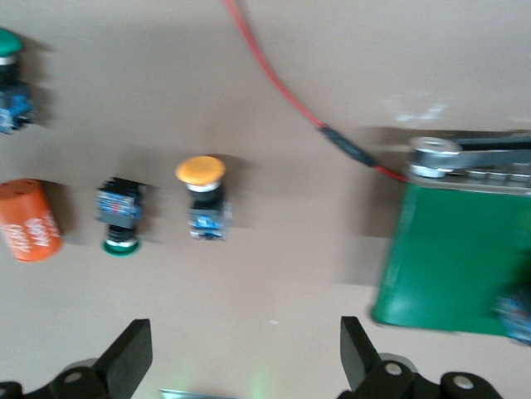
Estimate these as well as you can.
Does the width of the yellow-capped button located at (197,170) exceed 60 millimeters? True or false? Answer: False
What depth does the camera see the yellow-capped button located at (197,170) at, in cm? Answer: 28 centimeters
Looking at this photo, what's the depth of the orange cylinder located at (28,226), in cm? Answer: 33 centimeters
